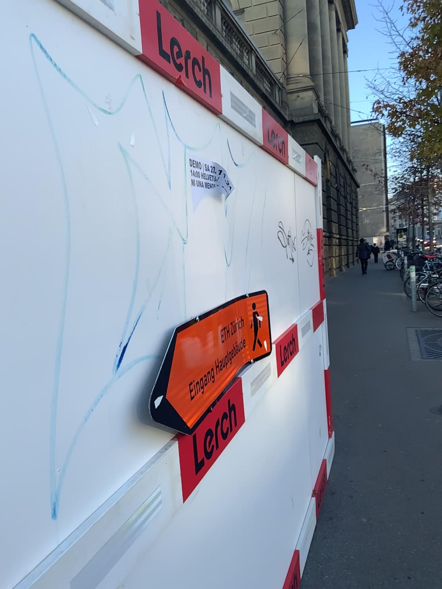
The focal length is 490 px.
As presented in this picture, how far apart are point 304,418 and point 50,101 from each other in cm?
220

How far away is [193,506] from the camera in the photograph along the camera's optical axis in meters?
1.21

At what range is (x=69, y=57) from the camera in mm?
804

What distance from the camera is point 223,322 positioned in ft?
4.73

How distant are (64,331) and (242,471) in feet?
3.27

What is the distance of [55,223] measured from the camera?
2.47 ft

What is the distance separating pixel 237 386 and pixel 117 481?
68 centimetres

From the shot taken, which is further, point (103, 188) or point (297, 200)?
point (297, 200)

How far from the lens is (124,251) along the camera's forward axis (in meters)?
0.94

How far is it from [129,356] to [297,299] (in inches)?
67.6

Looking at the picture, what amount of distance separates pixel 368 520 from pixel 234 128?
2213mm

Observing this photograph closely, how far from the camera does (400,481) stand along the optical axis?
3.09 metres

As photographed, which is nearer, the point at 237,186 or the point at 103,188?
the point at 103,188

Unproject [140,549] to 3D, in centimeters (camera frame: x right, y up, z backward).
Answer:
(-15, -49, -91)

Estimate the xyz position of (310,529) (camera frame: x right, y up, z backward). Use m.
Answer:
(0.48, -1.27, -2.58)

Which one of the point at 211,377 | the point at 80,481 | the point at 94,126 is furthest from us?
the point at 211,377

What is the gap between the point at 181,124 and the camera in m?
1.23

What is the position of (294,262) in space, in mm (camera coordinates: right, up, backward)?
(386, 133, -2541)

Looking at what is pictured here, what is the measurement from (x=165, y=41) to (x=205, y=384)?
0.83 m

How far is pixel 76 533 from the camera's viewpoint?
76cm

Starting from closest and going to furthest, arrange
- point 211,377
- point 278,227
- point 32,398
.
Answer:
point 32,398
point 211,377
point 278,227

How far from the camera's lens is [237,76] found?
5.80 ft

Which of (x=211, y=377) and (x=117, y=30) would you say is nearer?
(x=117, y=30)
